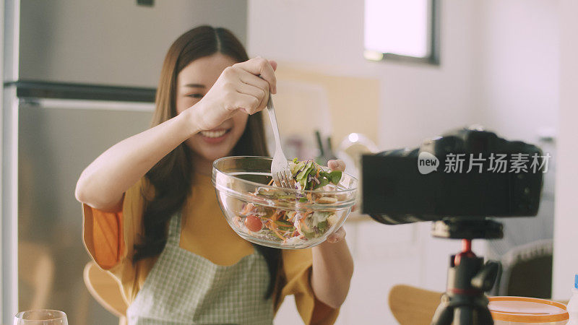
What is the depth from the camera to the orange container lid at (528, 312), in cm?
67.4
